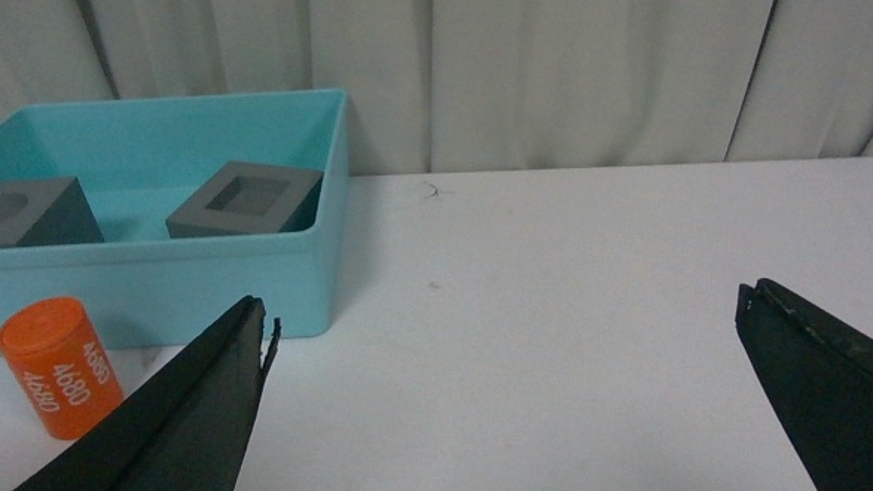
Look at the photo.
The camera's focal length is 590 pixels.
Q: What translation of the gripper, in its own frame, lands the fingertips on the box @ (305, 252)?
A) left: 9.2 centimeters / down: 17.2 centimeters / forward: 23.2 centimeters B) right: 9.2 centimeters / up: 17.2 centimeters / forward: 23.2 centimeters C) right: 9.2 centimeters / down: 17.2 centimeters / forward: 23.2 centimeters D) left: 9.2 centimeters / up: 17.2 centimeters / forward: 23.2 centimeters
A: A)
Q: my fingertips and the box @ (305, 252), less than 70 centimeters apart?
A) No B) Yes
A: B)
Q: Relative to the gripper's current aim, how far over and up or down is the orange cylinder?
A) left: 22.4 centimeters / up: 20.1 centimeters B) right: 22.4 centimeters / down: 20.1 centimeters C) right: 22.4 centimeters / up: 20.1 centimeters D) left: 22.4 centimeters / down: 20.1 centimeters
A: D)
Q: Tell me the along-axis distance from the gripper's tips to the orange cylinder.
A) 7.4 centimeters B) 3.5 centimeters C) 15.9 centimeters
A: C)
